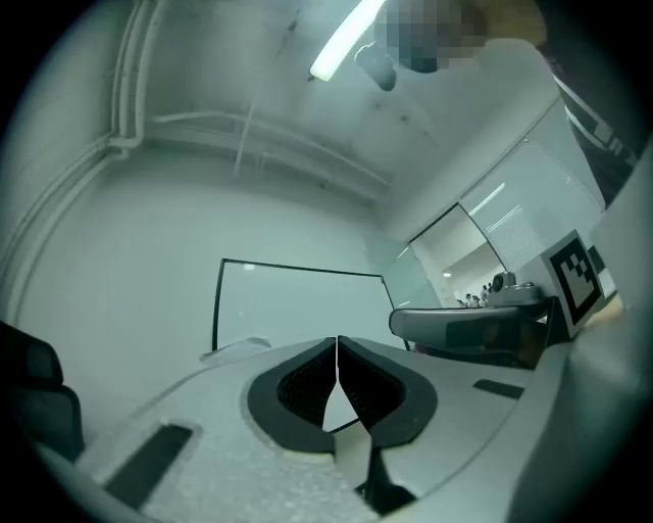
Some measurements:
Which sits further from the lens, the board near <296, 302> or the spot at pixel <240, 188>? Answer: spot at pixel <240, 188>
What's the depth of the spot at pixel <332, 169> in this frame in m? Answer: 2.05
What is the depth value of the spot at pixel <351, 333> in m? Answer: 0.87
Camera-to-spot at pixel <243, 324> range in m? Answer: 0.61
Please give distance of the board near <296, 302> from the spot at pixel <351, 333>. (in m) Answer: 0.38
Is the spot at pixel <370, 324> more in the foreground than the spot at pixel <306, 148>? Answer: Yes
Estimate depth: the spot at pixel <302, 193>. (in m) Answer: 2.05
